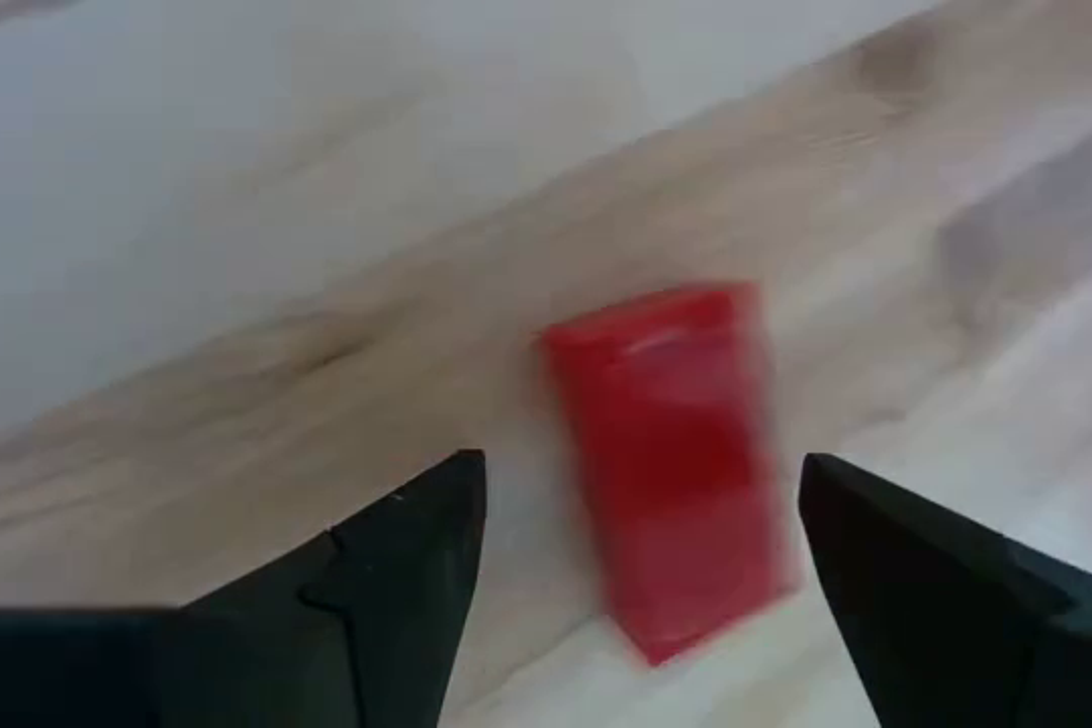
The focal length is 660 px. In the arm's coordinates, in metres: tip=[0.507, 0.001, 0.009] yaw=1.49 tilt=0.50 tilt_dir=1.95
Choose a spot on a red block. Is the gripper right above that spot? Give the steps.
Red block: at (656, 360)
Where the gripper would land: (635, 472)
Offset right in the picture ≈ 0.003 m
Offset up in the picture ≈ 0.019 m
Picture right, in the arm's axes = (cos(yaw), sin(yaw)) = (cos(1.49), sin(1.49)) = (0.081, 0.997)
Picture up, in the arm's axes = (-sin(yaw), cos(yaw)) = (-0.997, 0.081)
Move = offset right * picture right + offset up * picture up = 0.003 * (0.081, 0.997) + 0.019 * (-0.997, 0.081) = (-0.019, 0.005) m
Target = tip + move = (0.507, 0.001) + (-0.019, 0.005) = (0.488, 0.006) m
Distance to move = sqrt((-0.019)^2 + 0.005^2) = 0.01965 m
Lined up (within 0.02 m)? 0.01965 < 0.02, so yes
